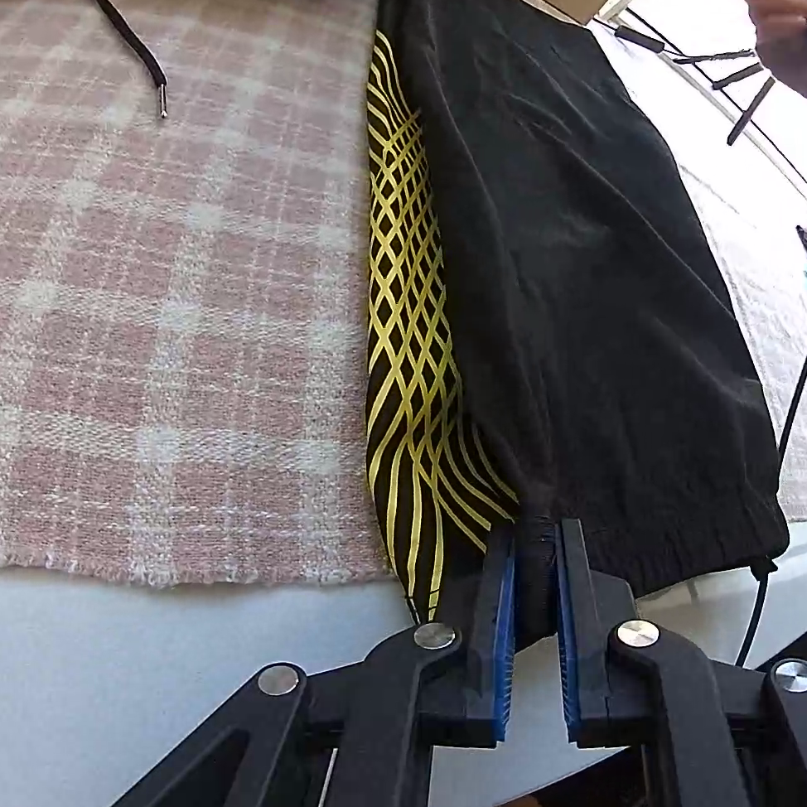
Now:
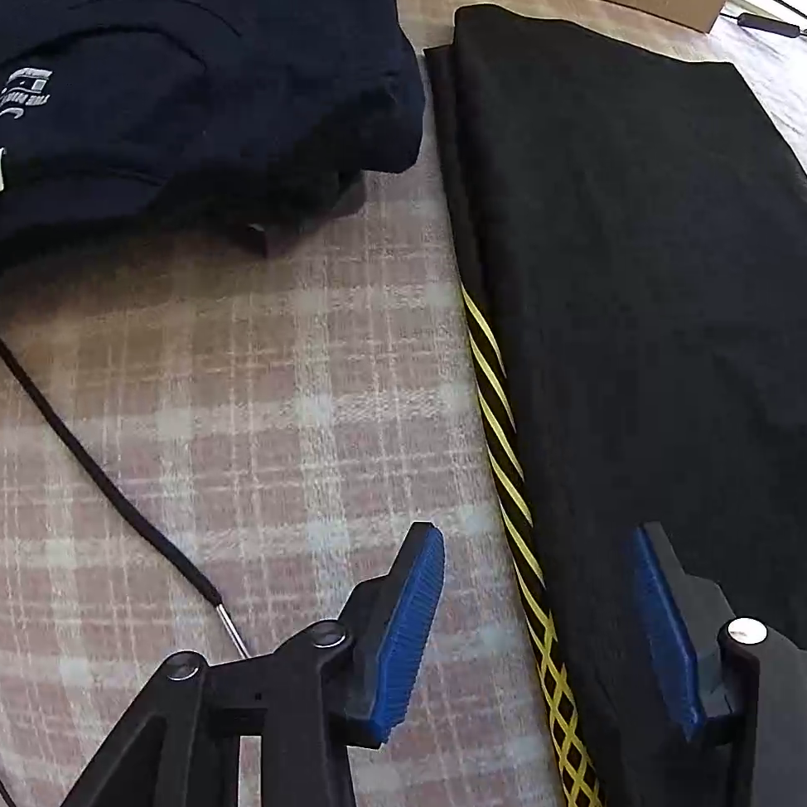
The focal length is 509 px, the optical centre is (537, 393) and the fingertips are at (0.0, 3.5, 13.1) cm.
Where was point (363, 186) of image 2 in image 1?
out of view
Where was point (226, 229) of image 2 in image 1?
out of view
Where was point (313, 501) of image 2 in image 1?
[228, 120]
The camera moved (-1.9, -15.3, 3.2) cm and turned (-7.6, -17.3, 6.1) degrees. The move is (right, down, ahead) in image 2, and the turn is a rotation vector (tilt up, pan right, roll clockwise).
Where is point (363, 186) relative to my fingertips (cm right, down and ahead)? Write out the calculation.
In image 1: out of view, so can't triangulate
Depth by eye ≈ 18.1 cm
Right of the camera ≈ -6.9 cm
Down from the camera ≈ -8.2 cm
Offset = (right, down, depth) - fingertips = (-6.9, -8.2, 18.1) - (0.0, 3.5, 13.1) = (-6.9, -11.7, 5.0) cm
Would the fingertips close on that exact spot? no
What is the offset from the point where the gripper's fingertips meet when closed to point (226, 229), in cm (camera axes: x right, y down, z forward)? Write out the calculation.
In image 1: out of view, so can't triangulate
Depth by eye ≈ 15.4 cm
Right of the camera ≈ -11.4 cm
Down from the camera ≈ -6.0 cm
Offset = (right, down, depth) - fingertips = (-11.4, -6.0, 15.4) - (0.0, 3.5, 13.1) = (-11.4, -9.5, 2.3) cm
Would the fingertips close on that exact spot? no
